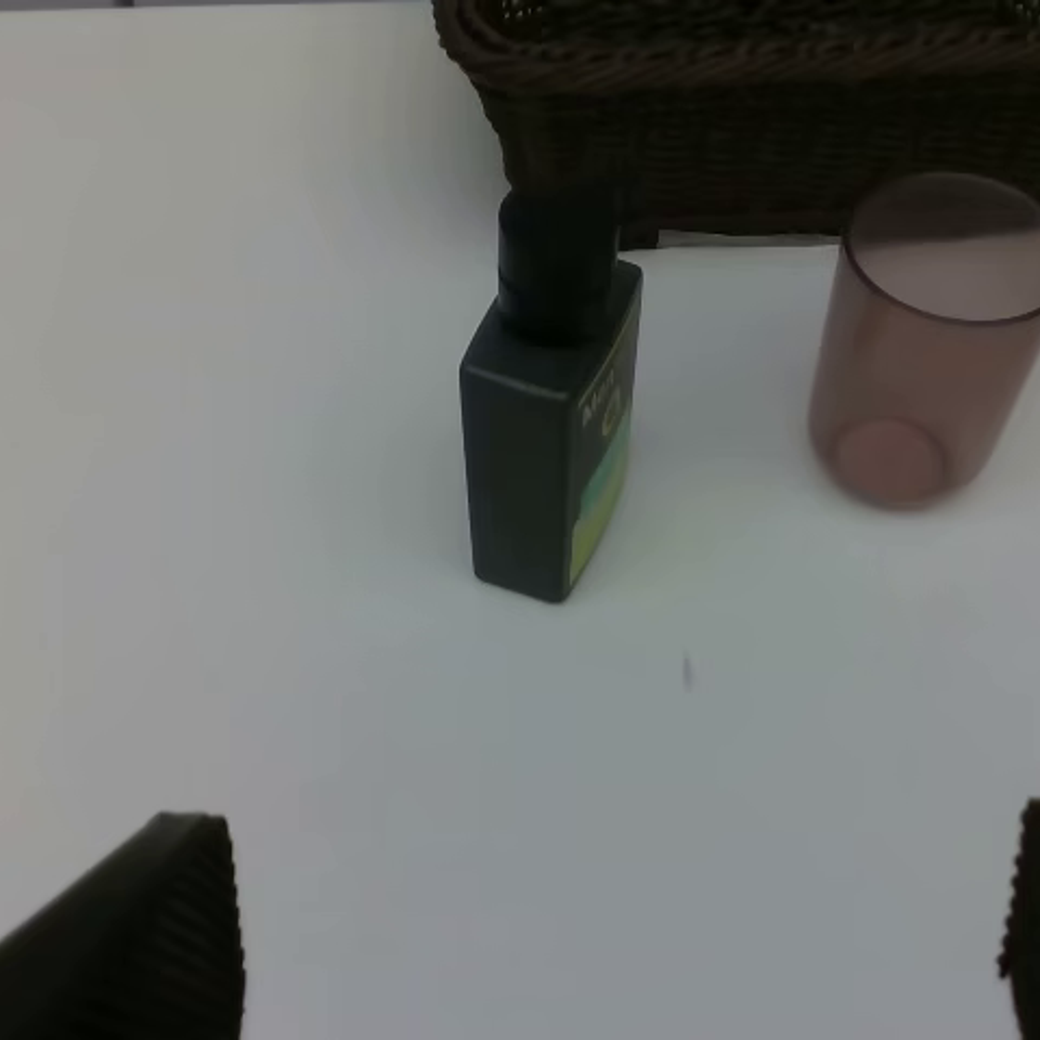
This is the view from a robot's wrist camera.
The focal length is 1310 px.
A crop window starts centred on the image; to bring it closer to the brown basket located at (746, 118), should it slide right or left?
Right
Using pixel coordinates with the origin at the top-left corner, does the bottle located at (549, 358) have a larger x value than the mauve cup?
No
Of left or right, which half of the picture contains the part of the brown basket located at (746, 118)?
Right
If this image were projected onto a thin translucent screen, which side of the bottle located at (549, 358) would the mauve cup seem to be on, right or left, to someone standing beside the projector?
Right
